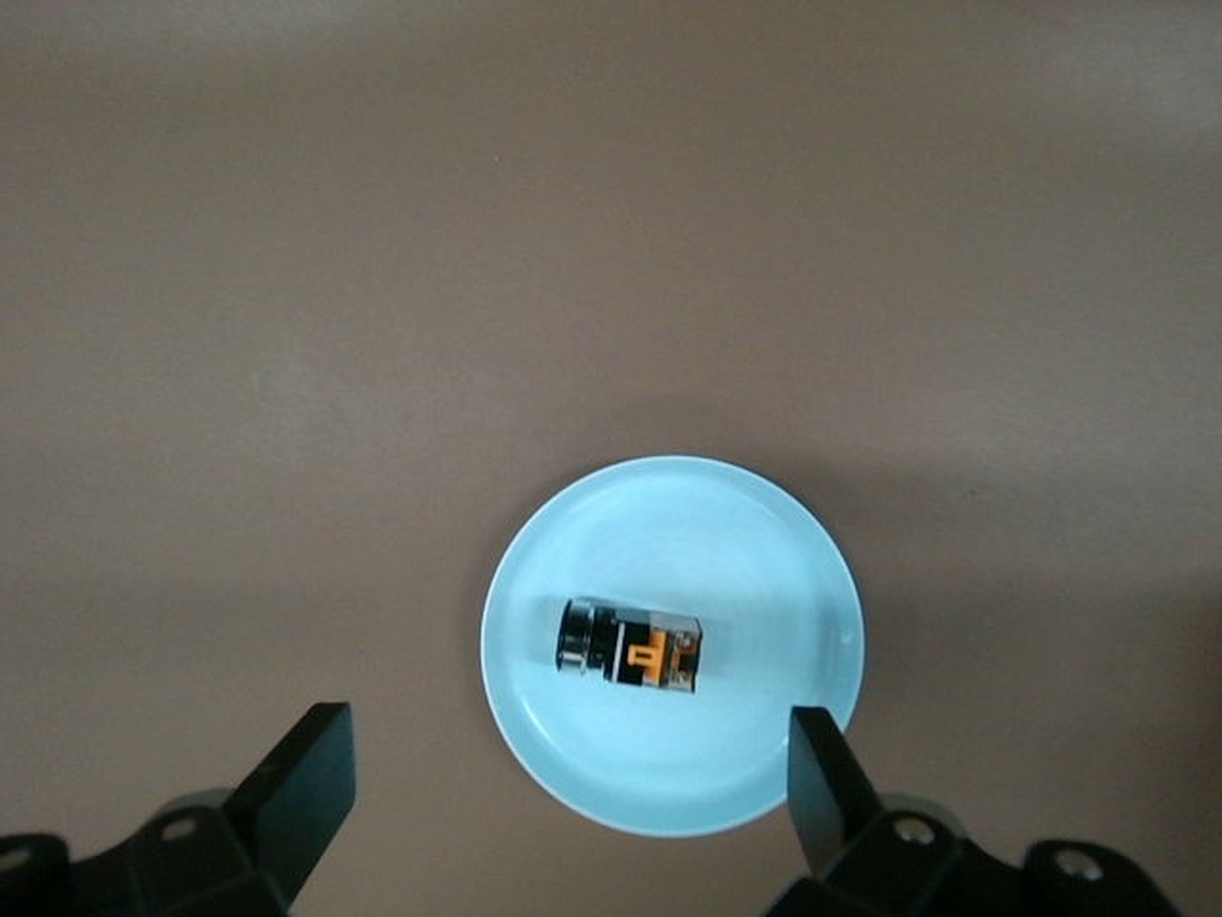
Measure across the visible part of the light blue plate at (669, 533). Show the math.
Actual size ≈ 18.7 cm
Edge pixels: (547, 790), (791, 496)
Size in the image = √((791 − 547)² + (790 − 496)²) = 382 px
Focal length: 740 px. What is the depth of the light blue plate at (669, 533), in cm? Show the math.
Depth = focal length × actual size / size in the image = 740 × 18.7 / 382 = 36.2 cm
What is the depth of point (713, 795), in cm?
37.1
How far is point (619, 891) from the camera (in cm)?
38.0
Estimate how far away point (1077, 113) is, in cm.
37.2
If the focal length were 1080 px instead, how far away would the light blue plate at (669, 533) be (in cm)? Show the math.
Depth = focal length × actual size / size in the image = 1080 × 18.7 / 382 = 52.9 cm
